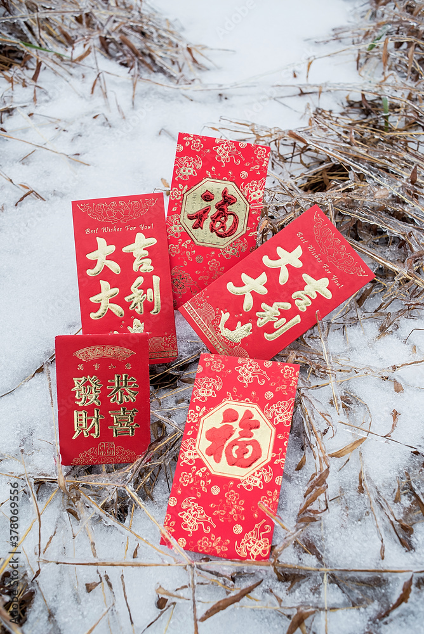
Input: Depth check: is the surface at [89, 282] in front of the red envelope with gold characters at [231, 457] from the camera's point of view? Write 1 for yes and 0 for no.
Output: 0
Input: what is distance of the surface at [3, 408] to the camera
(in cm) Leave out the unit.
Output: 44.0
Input: what is distance of the surface at [162, 437] to the camera
(in cm) Leave out the unit.
Output: 41.8
